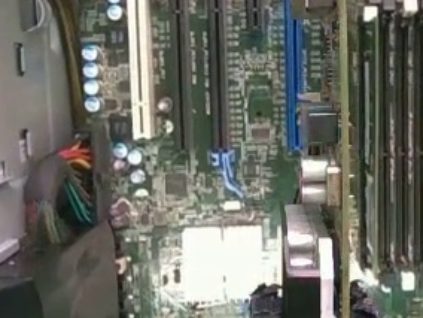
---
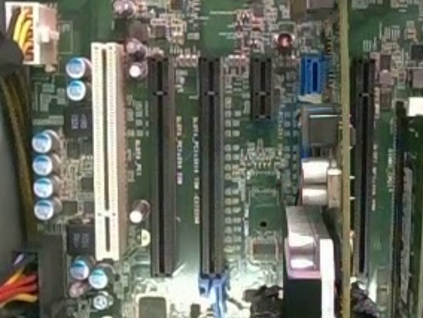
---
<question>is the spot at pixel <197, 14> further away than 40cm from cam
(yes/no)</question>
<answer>No.</answer>
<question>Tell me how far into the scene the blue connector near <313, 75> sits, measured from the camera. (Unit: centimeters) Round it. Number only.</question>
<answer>23</answer>
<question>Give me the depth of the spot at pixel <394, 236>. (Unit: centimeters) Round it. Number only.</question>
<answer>24</answer>
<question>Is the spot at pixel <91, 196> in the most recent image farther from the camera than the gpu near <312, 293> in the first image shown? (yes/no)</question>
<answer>Yes.</answer>
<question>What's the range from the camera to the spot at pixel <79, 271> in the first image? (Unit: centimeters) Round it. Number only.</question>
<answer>26</answer>
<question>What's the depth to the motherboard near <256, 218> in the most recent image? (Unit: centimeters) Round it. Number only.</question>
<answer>25</answer>
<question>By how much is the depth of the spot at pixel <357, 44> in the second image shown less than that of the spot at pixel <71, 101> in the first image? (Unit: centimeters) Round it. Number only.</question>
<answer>9</answer>
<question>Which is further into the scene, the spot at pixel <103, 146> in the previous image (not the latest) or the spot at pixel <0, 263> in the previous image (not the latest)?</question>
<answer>spot at pixel <103, 146> in the previous image (not the latest)</answer>
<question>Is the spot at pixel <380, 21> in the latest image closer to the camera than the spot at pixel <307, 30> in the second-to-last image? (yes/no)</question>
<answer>Yes.</answer>
